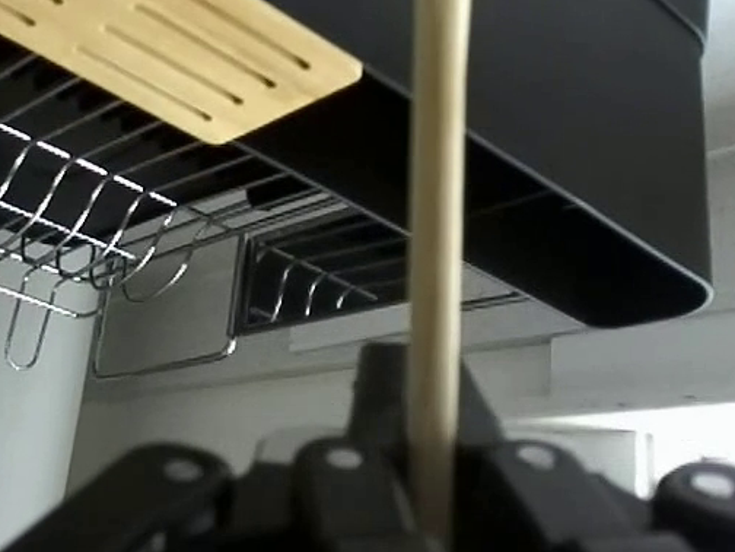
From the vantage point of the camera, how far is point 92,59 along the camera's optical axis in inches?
10.85

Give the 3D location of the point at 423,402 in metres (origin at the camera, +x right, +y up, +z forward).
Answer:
(0.007, -0.016, 0.139)

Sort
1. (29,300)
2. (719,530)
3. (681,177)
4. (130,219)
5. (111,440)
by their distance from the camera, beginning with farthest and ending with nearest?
(111,440) > (29,300) > (130,219) > (681,177) > (719,530)

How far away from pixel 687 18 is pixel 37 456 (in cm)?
57.3

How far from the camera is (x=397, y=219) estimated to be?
36.6cm

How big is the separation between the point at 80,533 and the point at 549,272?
31.9 cm

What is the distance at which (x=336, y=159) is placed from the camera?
34.6 centimetres

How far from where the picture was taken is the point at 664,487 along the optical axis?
0.432 feet

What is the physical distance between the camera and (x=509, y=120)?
322 mm

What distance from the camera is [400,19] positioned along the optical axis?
29.3 centimetres

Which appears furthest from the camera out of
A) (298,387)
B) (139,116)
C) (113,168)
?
(298,387)

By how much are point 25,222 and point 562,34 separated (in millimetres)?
418

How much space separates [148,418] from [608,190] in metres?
0.728

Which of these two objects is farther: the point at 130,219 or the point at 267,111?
the point at 130,219

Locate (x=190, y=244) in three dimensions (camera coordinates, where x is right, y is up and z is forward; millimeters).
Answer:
(-112, 20, 668)

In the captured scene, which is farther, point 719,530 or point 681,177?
point 681,177

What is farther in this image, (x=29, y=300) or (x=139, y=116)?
(x=29, y=300)

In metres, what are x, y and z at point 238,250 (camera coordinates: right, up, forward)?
(-0.080, 0.016, 0.655)

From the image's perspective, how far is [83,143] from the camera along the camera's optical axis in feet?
1.821

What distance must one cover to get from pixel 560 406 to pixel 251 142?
0.422 metres

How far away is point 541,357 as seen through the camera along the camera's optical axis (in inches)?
29.35

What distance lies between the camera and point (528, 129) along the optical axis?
0.329 m

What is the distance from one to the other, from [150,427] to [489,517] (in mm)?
899
